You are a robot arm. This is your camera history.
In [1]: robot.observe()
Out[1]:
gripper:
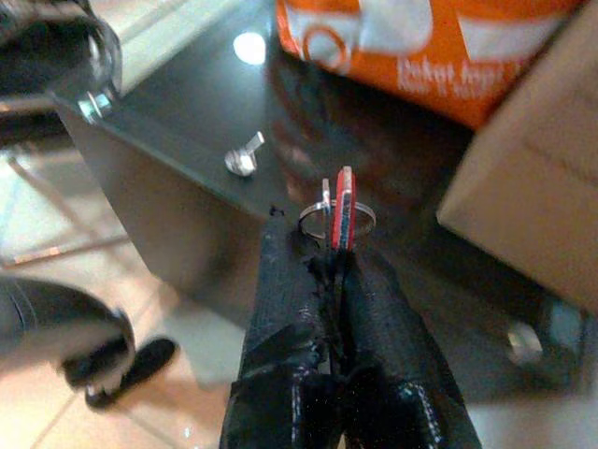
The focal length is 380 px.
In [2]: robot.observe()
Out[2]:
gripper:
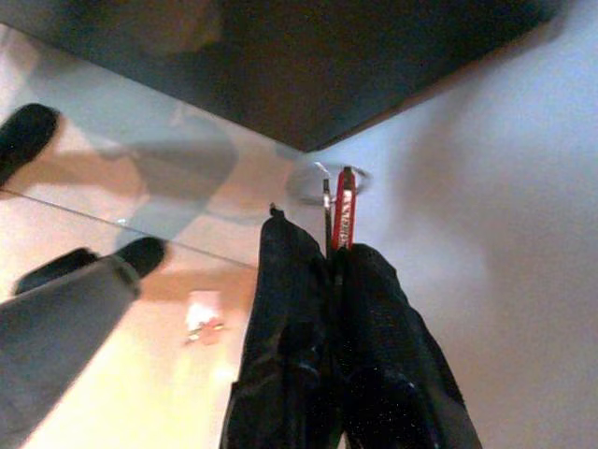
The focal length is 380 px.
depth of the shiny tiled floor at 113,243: 64.3 cm
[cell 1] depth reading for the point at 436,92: 39.6 cm
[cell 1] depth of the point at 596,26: 24.0 cm
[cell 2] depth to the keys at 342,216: 9.1 cm
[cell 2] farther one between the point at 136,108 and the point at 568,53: The point at 136,108
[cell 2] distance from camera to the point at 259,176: 71.2 cm
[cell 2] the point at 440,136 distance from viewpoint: 35.6 cm
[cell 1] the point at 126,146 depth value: 37.9 cm
